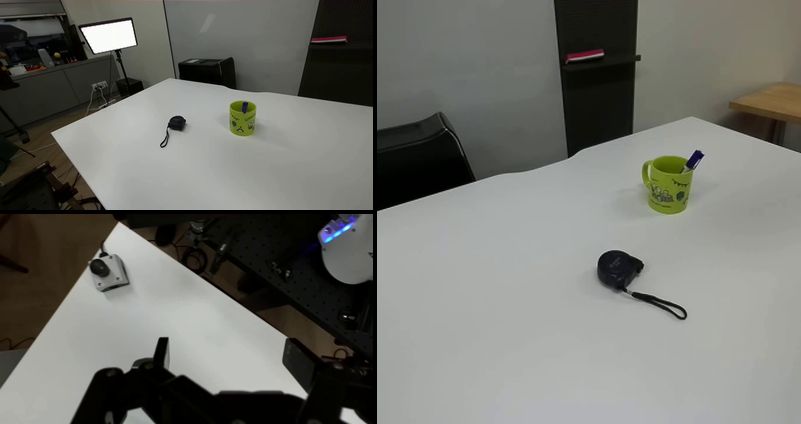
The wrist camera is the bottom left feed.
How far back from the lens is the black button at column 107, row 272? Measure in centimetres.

53.5 cm, roughly.

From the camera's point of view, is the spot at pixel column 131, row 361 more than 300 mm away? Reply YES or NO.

YES.

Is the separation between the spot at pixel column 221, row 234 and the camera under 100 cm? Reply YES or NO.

YES.

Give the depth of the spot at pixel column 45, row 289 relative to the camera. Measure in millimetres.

Estimated at 1349 mm.

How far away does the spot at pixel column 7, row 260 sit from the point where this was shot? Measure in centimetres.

Roughly 124.5 cm from the viewpoint.

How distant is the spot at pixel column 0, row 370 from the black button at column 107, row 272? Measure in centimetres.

I get 76.7 cm.

